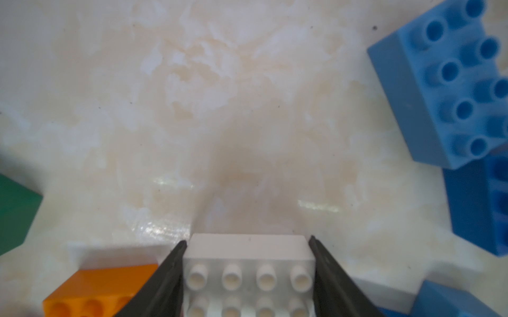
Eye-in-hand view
- If the image is split into two equal columns numbered 0 and 1 from the right, which holds the orange brick seen at (101,290), column 1 or column 0?
= column 1
- Which side of the gripper, left or right, faces toward the light blue brick seen at (445,88) in the camera image?
= right
- If I want to set a napkin beside the white brick seen at (248,264) on the side away from the orange brick seen at (101,290), which side of the white brick seen at (248,264) is that in the image, left or right?
= right
- Treated as a south-up map, would the orange brick seen at (101,290) lie to the south of the light blue brick seen at (445,88)?
= no
- If I put my fingers on the right side of the light blue brick seen at (445,88), from the camera's view, are they between the light blue brick seen at (445,88) and the white brick seen at (248,264)?
= no
